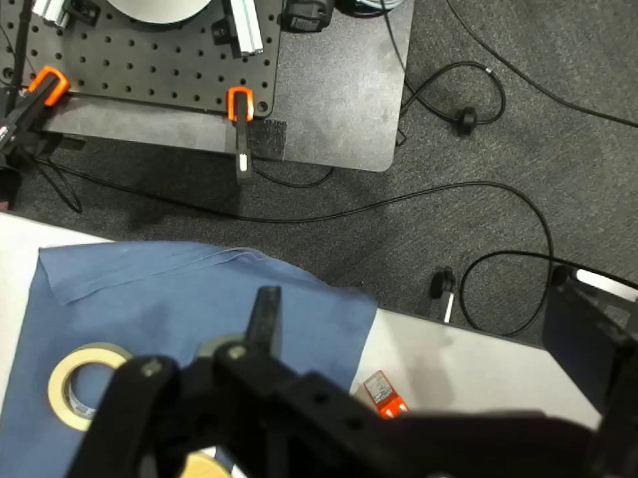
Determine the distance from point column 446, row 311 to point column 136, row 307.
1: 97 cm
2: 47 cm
1

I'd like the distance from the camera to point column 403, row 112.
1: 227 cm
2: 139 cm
2

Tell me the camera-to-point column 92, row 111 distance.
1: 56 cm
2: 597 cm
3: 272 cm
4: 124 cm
1

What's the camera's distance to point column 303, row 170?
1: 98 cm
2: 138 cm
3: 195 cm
2

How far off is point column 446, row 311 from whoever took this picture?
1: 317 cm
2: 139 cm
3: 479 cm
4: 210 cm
2

